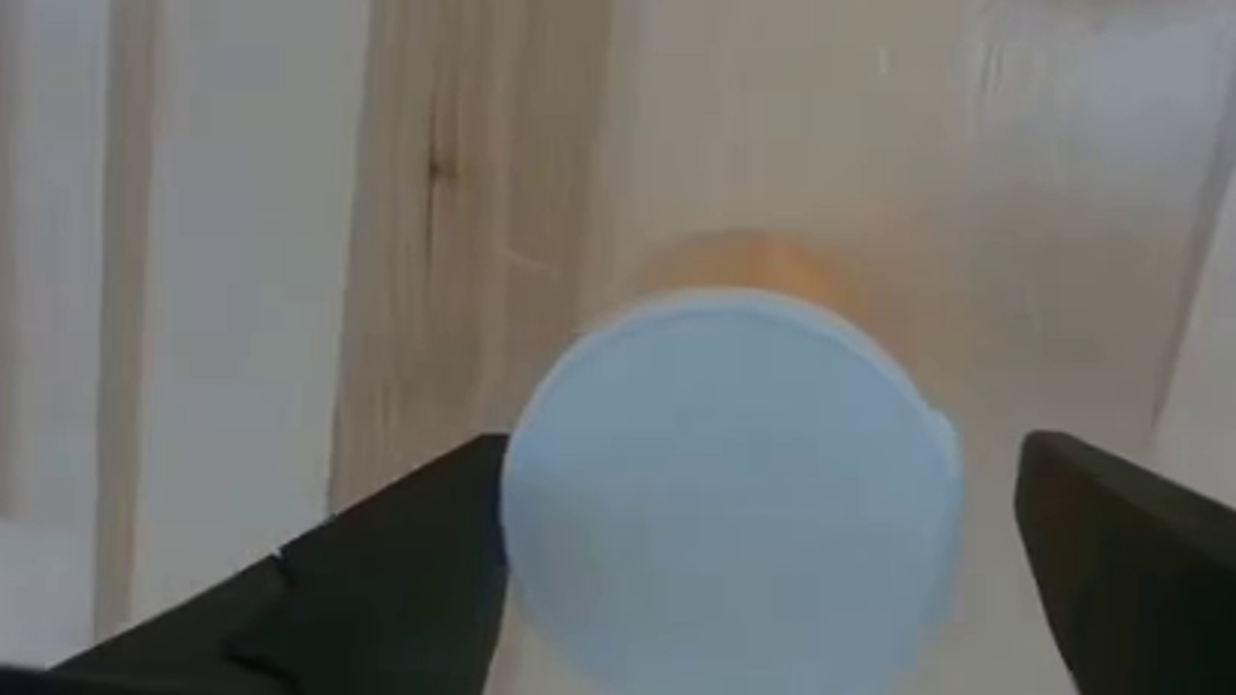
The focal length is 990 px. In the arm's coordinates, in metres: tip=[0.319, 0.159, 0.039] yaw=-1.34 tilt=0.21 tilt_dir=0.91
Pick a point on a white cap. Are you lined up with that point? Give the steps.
White cap: at (729, 506)
Where the gripper would land: (772, 467)
Error right in the image ≈ -0.003 m
Error up in the image ≈ 0.003 m
Image right, in the arm's axes = (cos(yaw), sin(yaw)) = (cos(-1.34), sin(-1.34)) = (0.229, -0.973)
Image up, in the arm's axes = (-sin(yaw), cos(yaw)) = (0.973, 0.229)
Move = error right × image right + error up × image up = -0.003 × (0.229, -0.973) + 0.003 × (0.973, 0.229) = (0.002, 0.004) m
Target = tip + move = (0.319, 0.159) + (0.002, 0.004) = (0.321, 0.163) m
Distance to move = √(0.002² + 0.004²) = 0.004 m
Lined up (within 0.02 m)? 0.004 < 0.02, so yes
